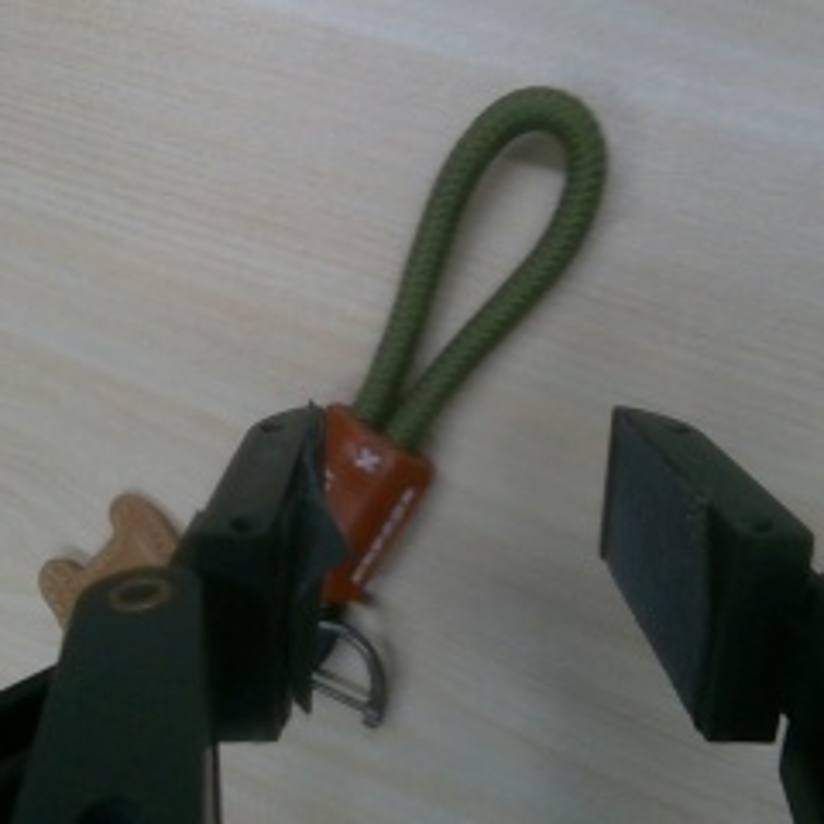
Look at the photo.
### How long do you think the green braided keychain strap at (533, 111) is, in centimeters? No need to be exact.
7

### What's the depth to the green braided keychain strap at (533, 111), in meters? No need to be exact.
0.12

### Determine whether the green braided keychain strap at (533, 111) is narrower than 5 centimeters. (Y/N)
Y.

